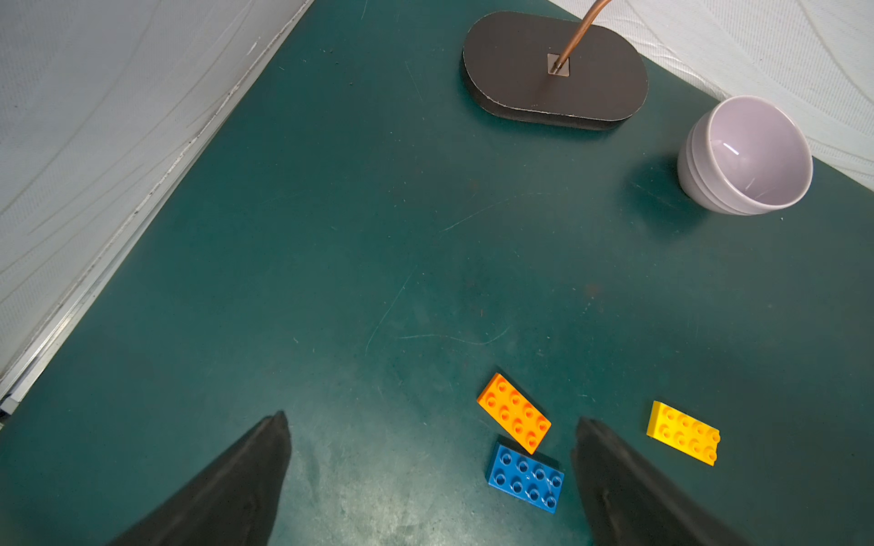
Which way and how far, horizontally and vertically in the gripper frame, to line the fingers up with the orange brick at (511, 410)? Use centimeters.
You'd move 7.2 cm to the right and 15.2 cm down.
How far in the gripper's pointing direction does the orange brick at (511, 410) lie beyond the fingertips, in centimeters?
13.5 cm.
